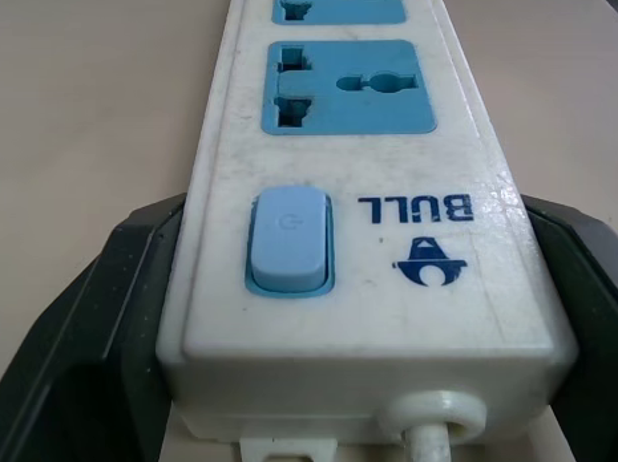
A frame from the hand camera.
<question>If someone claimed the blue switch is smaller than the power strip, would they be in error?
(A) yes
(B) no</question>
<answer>B</answer>
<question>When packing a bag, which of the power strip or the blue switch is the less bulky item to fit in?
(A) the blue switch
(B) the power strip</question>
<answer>A</answer>
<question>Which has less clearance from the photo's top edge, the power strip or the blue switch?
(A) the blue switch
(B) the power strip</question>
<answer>A</answer>
